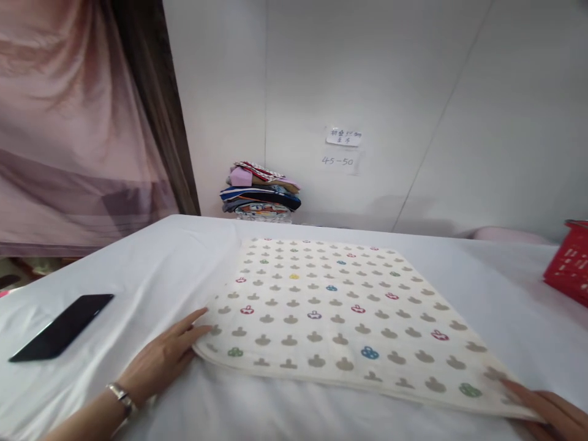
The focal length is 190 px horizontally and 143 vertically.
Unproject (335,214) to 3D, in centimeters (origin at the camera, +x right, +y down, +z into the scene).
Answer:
(31.0, -6.0, 147.7)

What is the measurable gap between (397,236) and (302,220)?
0.770 meters

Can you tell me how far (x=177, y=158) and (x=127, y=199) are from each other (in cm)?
58.4

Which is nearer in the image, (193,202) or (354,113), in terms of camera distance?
(354,113)

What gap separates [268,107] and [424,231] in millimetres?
1585

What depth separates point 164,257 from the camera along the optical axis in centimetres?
58.5

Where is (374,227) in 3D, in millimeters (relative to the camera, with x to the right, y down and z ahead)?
(627, 78, 1538)

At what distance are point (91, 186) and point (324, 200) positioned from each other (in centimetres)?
145.8

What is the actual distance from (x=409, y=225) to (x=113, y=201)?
207.8 cm

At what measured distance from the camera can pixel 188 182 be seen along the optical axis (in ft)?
5.303

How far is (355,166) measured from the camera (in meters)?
1.280

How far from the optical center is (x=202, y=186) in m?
1.334

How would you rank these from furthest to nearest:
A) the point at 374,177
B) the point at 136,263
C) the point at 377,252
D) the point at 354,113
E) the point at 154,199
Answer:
the point at 154,199, the point at 374,177, the point at 354,113, the point at 377,252, the point at 136,263

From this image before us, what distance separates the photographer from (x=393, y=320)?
1.398 feet

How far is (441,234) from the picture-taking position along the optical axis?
5.197 ft

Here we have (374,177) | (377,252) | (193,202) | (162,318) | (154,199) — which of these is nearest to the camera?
(162,318)

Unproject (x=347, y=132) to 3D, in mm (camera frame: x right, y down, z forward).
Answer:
(316, -702, 1173)

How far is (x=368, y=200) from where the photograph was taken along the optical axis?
4.628 feet

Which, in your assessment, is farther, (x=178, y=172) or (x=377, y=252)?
(x=178, y=172)

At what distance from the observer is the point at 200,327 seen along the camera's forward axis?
35.4 centimetres

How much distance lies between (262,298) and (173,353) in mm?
203

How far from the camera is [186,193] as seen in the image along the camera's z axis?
5.530ft
